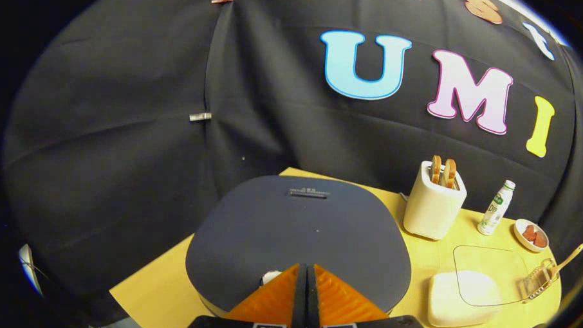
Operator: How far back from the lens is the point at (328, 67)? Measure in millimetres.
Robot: 687 millimetres.
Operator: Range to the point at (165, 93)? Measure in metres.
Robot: 0.668 metres.
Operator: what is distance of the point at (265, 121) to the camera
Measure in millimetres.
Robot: 858 millimetres.
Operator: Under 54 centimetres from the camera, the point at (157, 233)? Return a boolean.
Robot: False
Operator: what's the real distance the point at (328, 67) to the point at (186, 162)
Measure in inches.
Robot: 29.4 inches.
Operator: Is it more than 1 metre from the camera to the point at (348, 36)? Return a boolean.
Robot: False
